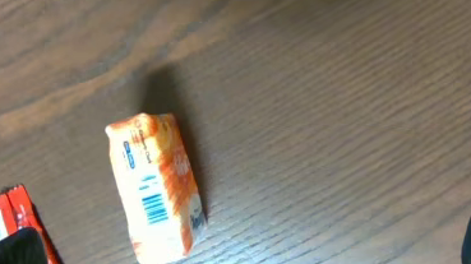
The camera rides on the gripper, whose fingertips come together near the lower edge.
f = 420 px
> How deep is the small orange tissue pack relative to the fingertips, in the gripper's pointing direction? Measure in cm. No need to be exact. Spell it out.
ten centimetres
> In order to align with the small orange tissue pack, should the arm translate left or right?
left
